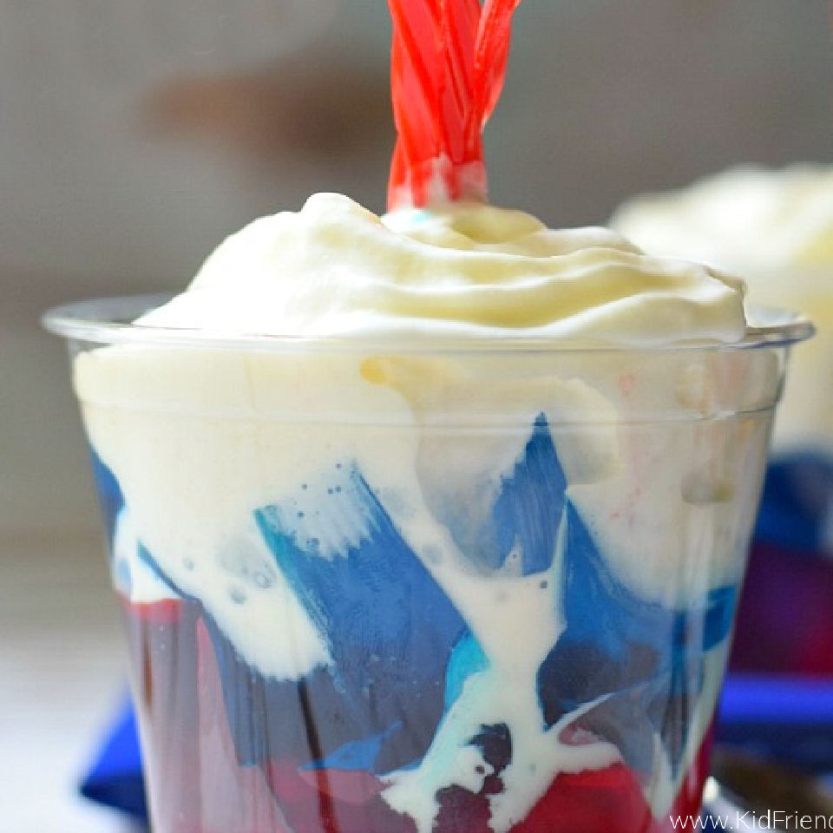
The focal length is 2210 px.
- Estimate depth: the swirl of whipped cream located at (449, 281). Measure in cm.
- Maybe 26.3 cm.
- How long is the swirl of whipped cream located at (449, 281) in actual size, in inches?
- Around 2.8 in long.
